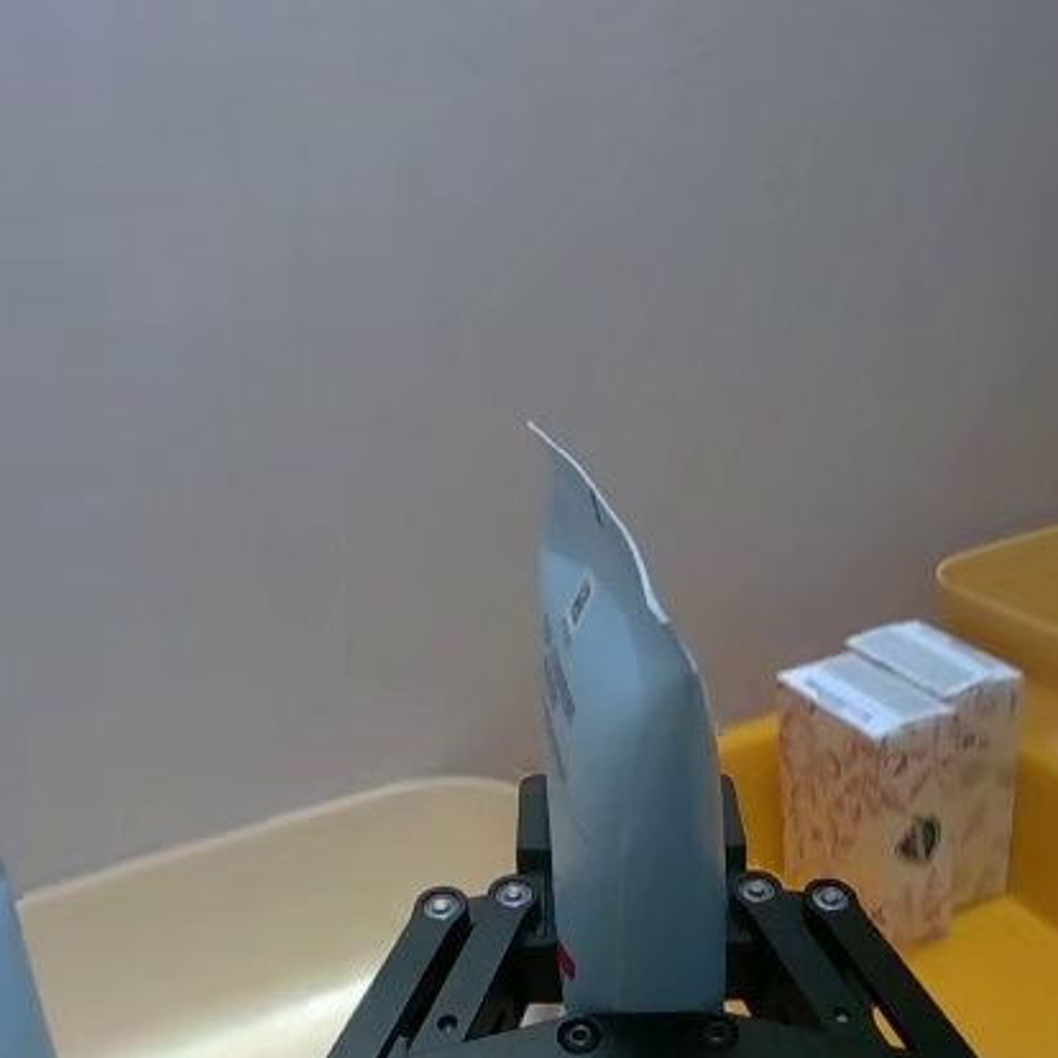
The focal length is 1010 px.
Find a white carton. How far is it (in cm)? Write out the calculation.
Location: (928, 658)
Endpoints: (920, 623), (1011, 845)
Apparent size = √((1011 - 920)² + (845 - 623)²) = 240 px
True size ≈ 9.3 cm
Depth = focal length · true size / apparent size = 1010 · 9.3 / 240 = 39.1 cm
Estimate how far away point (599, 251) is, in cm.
35.6
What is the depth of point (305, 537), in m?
0.350
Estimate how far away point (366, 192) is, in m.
0.322
